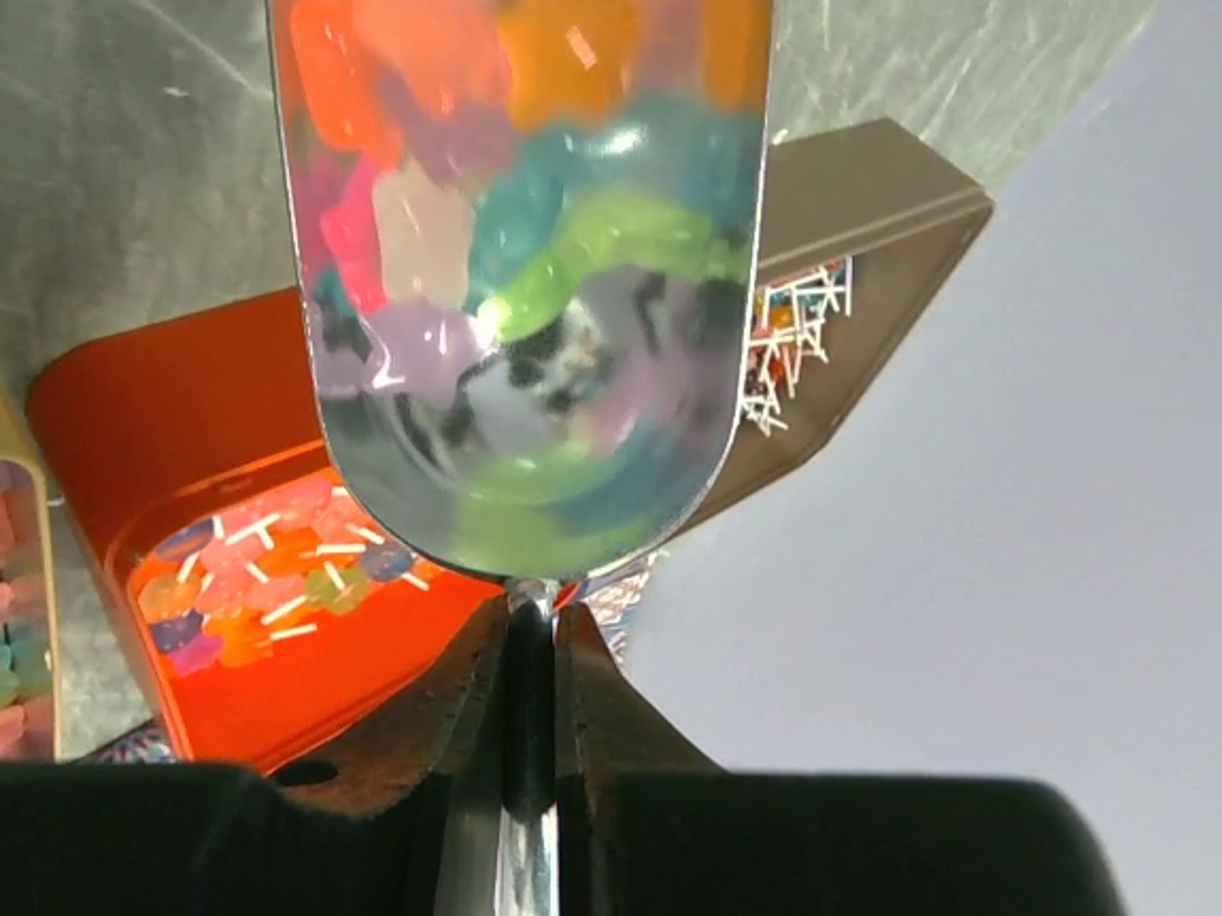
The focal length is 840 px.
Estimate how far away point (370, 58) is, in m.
0.095
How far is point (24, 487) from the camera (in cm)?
17.2
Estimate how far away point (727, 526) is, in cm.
69.1
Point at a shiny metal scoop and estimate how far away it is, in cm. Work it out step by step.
Position in the image: (525, 179)
Endpoints: (307, 313), (749, 313)
Size in the image = 749 - 307 = 442 px
Real size ~ 5.8 cm
Distance = focal length * real size / size in the image = 840 * 5.8 / 442 = 11.0 cm
